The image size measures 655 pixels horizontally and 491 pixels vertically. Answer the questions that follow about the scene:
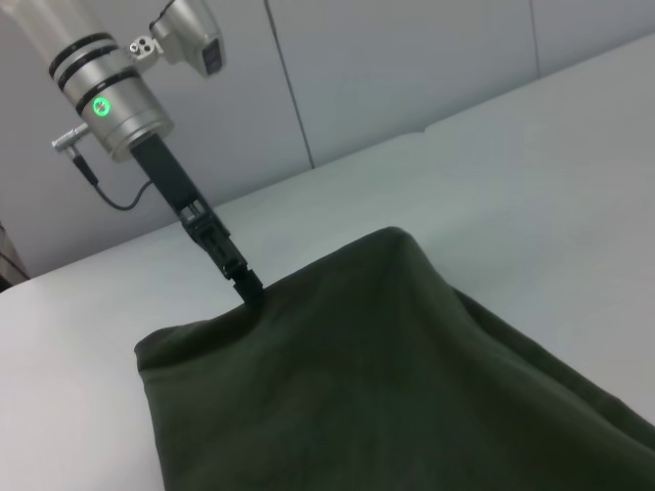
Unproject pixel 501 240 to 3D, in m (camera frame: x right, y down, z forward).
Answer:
(0.147, -0.006, 0.544)

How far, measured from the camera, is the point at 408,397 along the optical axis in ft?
1.288

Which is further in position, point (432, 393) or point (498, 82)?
point (498, 82)

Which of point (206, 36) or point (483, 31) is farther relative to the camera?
point (483, 31)

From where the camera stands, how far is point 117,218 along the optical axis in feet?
2.710

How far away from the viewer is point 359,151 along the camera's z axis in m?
0.866

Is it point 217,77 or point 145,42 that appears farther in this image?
point 217,77

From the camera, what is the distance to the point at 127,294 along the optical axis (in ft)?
2.148

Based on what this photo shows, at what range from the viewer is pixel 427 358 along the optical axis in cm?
41.7

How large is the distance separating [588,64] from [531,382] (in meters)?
0.716

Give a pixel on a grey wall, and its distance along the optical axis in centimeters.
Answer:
(389, 83), 89.3 centimeters

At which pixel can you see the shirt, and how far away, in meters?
(389,389), 0.404 meters

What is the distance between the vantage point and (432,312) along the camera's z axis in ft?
1.484

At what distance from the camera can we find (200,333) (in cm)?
50.5

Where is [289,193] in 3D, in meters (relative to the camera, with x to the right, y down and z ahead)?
(-0.057, -0.070, 0.795)

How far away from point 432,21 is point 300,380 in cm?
63.4

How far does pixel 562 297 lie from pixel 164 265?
432mm

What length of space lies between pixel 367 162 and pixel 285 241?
212mm

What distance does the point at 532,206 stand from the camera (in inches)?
23.09
